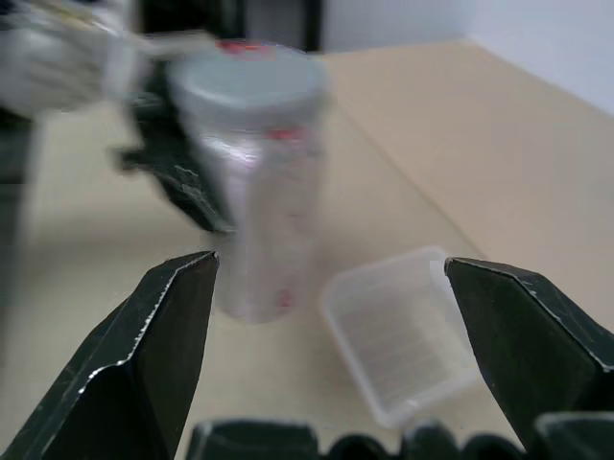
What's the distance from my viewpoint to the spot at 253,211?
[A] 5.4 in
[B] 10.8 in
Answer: A
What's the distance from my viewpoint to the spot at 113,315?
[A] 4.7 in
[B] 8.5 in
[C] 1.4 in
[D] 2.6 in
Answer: D
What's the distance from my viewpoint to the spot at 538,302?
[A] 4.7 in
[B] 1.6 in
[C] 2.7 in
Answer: C
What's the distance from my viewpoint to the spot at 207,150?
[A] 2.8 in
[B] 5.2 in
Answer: B
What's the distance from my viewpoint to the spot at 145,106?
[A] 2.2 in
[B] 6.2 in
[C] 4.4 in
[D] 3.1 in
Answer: B
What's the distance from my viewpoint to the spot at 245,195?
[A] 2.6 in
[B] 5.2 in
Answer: B
